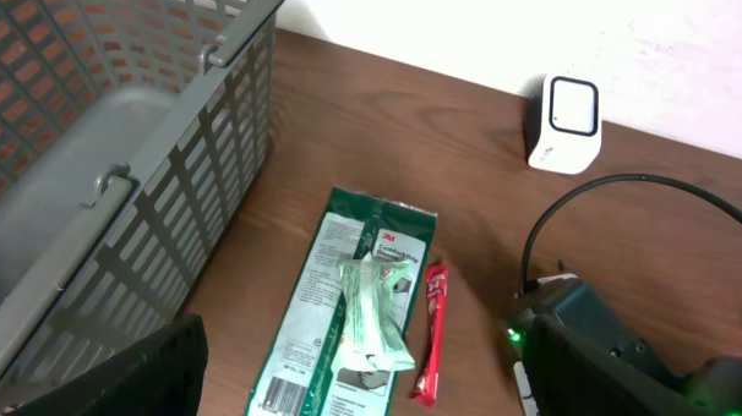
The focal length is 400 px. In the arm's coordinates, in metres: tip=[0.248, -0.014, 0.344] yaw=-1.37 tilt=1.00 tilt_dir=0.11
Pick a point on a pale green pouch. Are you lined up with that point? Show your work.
Pale green pouch: pixel (372, 348)
Spot straight below the gripper: (305, 409)
Gap right in the image: about 0.059 m
Gap up in the image: about 0.053 m
Image right, in the arm's axes = (cos(yaw), sin(yaw)) = (cos(-1.37), sin(-1.37)) = (0.199, -0.980)
Image up, in the arm's axes = (-sin(yaw), cos(yaw)) = (0.980, 0.199)
Move = gap right * image right + gap up * image up = 0.059 * (0.199, -0.980) + 0.053 * (0.980, 0.199) = (0.064, -0.047) m
Target = tip + move = (0.248, -0.014) + (0.064, -0.047) = (0.312, -0.061) m
Length of the move = sqrt(0.064^2 + (-0.047)^2) = 0.079 m
Lined up (within 0.02 m)? 0.079 >= 0.02, so no
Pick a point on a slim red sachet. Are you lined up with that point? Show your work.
Slim red sachet: pixel (424, 393)
Spot straight below the gripper: (305, 409)
Gap right in the image: about 0.117 m
Gap up in the image: about 0.016 m
Image right, in the arm's axes = (cos(yaw), sin(yaw)) = (cos(-1.37), sin(-1.37)) = (0.199, -0.980)
Image up, in the arm's axes = (-sin(yaw), cos(yaw)) = (0.980, 0.199)
Move = gap right * image right + gap up * image up = 0.117 * (0.199, -0.980) + 0.016 * (0.980, 0.199) = (0.039, -0.111) m
Target = tip + move = (0.248, -0.014) + (0.039, -0.111) = (0.287, -0.125) m
Length of the move = sqrt(0.039^2 + (-0.111)^2) = 0.118 m
Lined up (within 0.02 m)? 0.118 >= 0.02, so no
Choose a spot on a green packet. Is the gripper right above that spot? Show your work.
Green packet: pixel (380, 226)
Spot straight below the gripper: (305, 409)
Gap right in the image: about 0.074 m
Gap up in the image: about 0.203 m
Image right, in the arm's axes = (cos(yaw), sin(yaw)) = (cos(-1.37), sin(-1.37)) = (0.199, -0.980)
Image up, in the arm's axes = (-sin(yaw), cos(yaw)) = (0.980, 0.199)
Move = gap right * image right + gap up * image up = 0.074 * (0.199, -0.980) + 0.203 * (0.980, 0.199) = (0.214, -0.032) m
Target = tip + move = (0.248, -0.014) + (0.214, -0.032) = (0.462, -0.046) m
Length of the move = sqrt(0.214^2 + (-0.032)^2) = 0.216 m
Lined up (within 0.02 m)? 0.216 >= 0.02, so no
